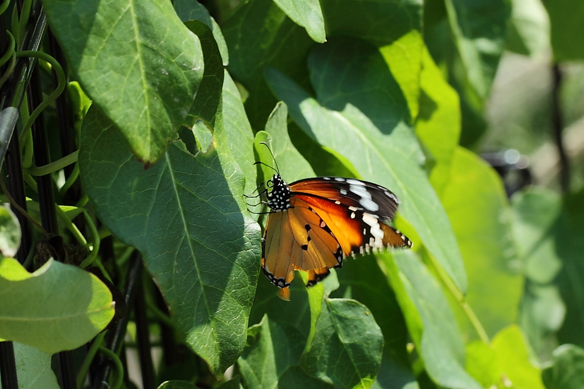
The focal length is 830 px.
Could you check which is nearer to the camera, the orange and black butterfly at (323, 225) or the spot at (187, 200)? -> spot at (187, 200)
Compute the depth of the spot at (217, 281) in camera coordinates. [millimetres] Just the number. -> 199
Quick one: depth of the spot at (365, 192)? [millimetres] Just the number. -> 253
How far off is the spot at (431, 226) from whoever took this picture? [millimetres] Just the number. -> 269
So how far is the orange and black butterfly at (323, 225) from the spot at (187, 200)? [millimetres] Just the number. -> 72
